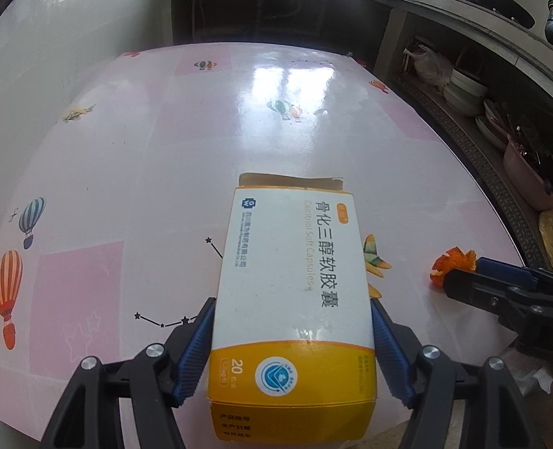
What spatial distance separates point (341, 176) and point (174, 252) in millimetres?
141

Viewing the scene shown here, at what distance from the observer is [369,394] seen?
76mm

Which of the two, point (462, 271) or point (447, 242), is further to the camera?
point (447, 242)

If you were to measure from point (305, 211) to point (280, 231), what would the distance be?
1.9 cm

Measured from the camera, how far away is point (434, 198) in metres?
0.195

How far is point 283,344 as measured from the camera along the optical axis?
0.092m

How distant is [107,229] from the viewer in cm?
15.0

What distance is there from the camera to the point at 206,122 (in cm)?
23.0

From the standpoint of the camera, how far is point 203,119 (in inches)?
9.21

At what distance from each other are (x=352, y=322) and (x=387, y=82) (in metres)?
1.133

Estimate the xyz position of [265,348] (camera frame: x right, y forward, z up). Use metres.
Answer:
(-0.005, 0.091, -0.050)

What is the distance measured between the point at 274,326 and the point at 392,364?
0.168ft

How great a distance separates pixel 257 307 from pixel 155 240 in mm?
89

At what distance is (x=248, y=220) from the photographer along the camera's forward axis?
5.20 inches

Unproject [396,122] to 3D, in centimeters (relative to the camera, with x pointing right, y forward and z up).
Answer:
(15.2, 27.1, 13.5)

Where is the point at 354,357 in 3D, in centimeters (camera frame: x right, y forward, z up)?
(3.2, 8.7, -5.5)

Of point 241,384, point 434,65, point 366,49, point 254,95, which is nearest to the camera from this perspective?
point 241,384

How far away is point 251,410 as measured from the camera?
0.244ft

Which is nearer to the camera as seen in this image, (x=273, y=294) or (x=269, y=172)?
(x=273, y=294)

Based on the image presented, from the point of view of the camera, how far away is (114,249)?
0.465ft

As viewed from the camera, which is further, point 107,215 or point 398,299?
point 107,215

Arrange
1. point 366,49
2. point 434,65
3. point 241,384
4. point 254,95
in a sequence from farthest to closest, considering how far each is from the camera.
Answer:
point 366,49
point 434,65
point 254,95
point 241,384

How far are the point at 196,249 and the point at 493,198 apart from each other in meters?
0.747
